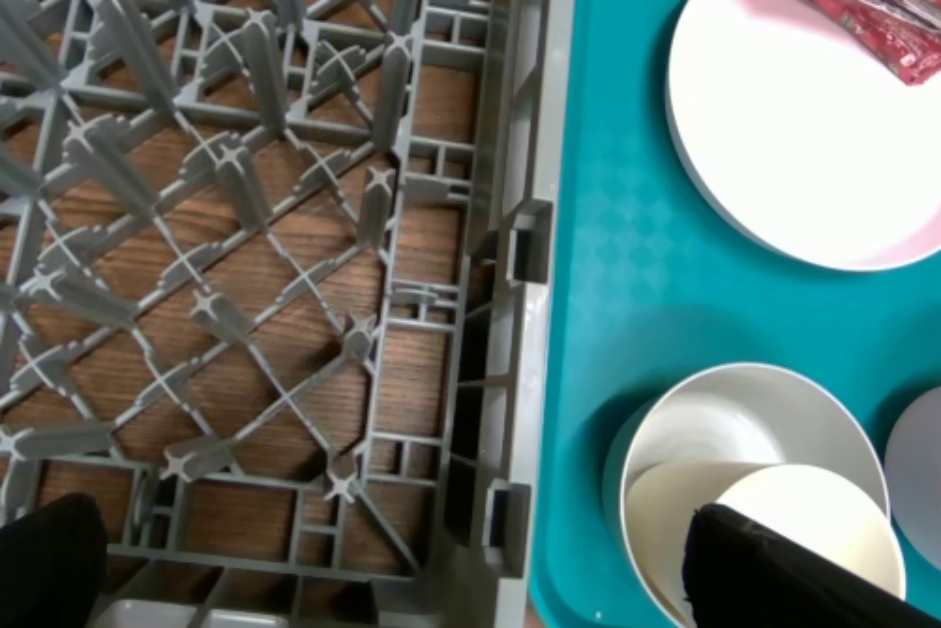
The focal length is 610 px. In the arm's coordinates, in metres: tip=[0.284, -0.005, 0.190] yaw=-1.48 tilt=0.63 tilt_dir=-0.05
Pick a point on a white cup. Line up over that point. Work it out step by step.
White cup: pixel (793, 497)
Where the gripper would land: (353, 453)
Gap right in the image: about 0.151 m
Gap up in the image: about -0.010 m
Image right, in the arm's axes = (cos(yaw), sin(yaw)) = (cos(-1.48), sin(-1.48)) = (0.091, -0.996)
Image up, in the arm's axes = (-sin(yaw), cos(yaw)) = (0.996, 0.091)
Move = gap right * image right + gap up * image up = 0.151 * (0.091, -0.996) + (-0.010) * (0.996, 0.091) = (0.004, -0.151) m
Goal = tip + move = (0.284, -0.005) + (0.004, -0.151) = (0.288, -0.156) m
Length of the move = sqrt(0.004^2 + (-0.151)^2) = 0.151 m
Lined up already (within 0.02 m)? 0.151 >= 0.02, so no
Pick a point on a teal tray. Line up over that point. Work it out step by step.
Teal tray: pixel (681, 300)
Where the gripper would land: (353, 453)
Gap right in the image: about 0.167 m
Gap up in the image: about 0.076 m
Image right, in the arm's axes = (cos(yaw), sin(yaw)) = (cos(-1.48), sin(-1.48)) = (0.091, -0.996)
Image up, in the arm's axes = (-sin(yaw), cos(yaw)) = (0.996, 0.091)
Move = gap right * image right + gap up * image up = 0.167 * (0.091, -0.996) + 0.076 * (0.996, 0.091) = (0.091, -0.159) m
Goal = tip + move = (0.284, -0.005) + (0.091, -0.159) = (0.375, -0.164) m
Length of the move = sqrt(0.091^2 + (-0.159)^2) = 0.183 m
Lined up already (within 0.02 m)? 0.183 >= 0.02, so no
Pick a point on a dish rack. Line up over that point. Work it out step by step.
Dish rack: pixel (51, 120)
Where the gripper would land: (353, 453)
Gap right in the image: about -0.144 m
Gap up in the image: about 0.149 m
Image right, in the arm's axes = (cos(yaw), sin(yaw)) = (cos(-1.48), sin(-1.48)) = (0.091, -0.996)
Image up, in the arm's axes = (-sin(yaw), cos(yaw)) = (0.996, 0.091)
Move = gap right * image right + gap up * image up = -0.144 * (0.091, -0.996) + 0.149 * (0.996, 0.091) = (0.135, 0.157) m
Goal = tip + move = (0.284, -0.005) + (0.135, 0.157) = (0.419, 0.152) m
Length of the move = sqrt(0.135^2 + 0.157^2) = 0.207 m
Lined up already (within 0.02 m)? 0.207 >= 0.02, so no
